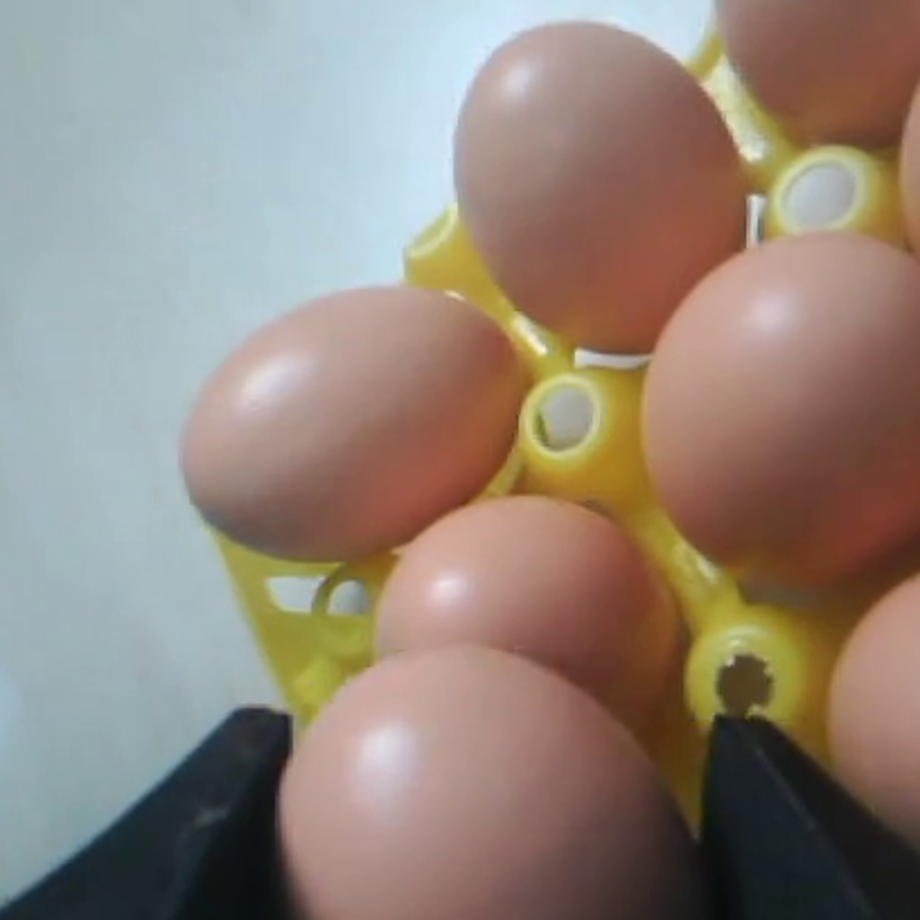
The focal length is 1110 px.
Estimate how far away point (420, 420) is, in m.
0.170
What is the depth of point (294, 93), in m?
0.283
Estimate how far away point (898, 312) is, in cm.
13.0
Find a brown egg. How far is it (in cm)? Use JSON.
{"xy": [596, 158], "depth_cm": 15.3}
